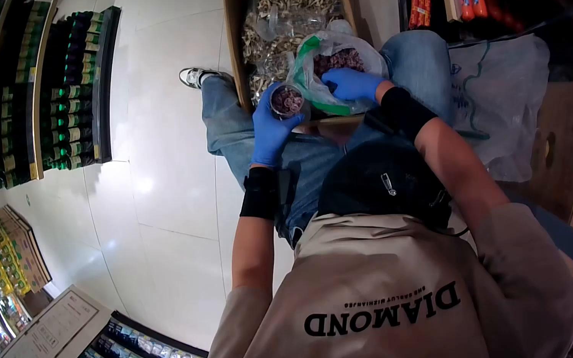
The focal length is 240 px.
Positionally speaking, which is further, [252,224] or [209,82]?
[209,82]

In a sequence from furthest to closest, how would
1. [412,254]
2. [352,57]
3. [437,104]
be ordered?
[352,57]
[437,104]
[412,254]

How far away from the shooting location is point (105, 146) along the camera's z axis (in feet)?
3.762

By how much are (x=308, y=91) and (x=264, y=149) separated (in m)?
0.170

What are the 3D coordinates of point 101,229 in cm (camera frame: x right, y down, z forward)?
(-150.1, 39.4, 142.8)

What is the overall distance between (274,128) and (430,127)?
0.307 m

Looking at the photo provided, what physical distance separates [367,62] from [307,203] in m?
0.351

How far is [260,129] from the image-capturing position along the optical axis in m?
0.495

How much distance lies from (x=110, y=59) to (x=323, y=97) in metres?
1.402

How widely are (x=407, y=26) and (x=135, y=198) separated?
1720mm

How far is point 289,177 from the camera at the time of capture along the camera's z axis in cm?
46.9

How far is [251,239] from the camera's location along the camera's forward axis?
42.8cm

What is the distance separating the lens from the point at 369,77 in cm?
45.9

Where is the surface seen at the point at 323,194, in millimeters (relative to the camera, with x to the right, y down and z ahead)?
(66, 28, 413)

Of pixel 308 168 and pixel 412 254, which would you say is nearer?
pixel 412 254

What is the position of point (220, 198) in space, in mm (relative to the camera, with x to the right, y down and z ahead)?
(-334, 100, 1164)

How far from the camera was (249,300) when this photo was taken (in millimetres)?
325

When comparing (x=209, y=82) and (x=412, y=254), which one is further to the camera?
(x=209, y=82)

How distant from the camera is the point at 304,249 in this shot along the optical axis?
1.323ft

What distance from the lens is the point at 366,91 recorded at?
45.5 centimetres

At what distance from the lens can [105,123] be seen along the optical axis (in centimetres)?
111.2

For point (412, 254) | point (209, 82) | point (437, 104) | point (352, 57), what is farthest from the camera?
point (209, 82)

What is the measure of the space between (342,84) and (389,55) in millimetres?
160
